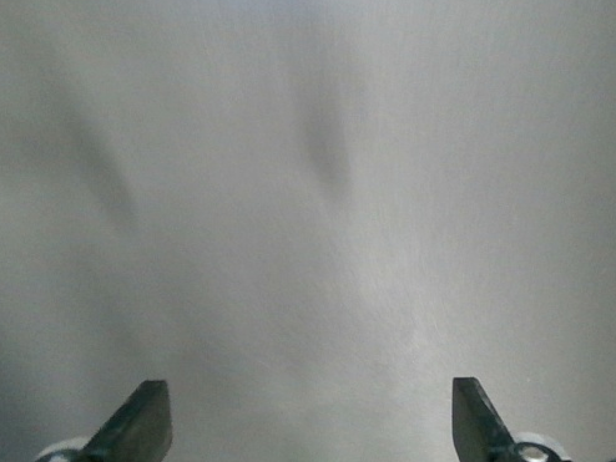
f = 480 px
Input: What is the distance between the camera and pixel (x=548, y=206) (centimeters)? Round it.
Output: 21 cm
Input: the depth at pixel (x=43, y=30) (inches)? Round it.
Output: 7 in
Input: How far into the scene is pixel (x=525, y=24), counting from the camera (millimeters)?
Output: 181 mm
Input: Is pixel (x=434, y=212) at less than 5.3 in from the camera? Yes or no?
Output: no
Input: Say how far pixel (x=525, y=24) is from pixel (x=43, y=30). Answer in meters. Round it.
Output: 0.18 m
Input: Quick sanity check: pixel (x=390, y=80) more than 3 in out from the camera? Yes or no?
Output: yes
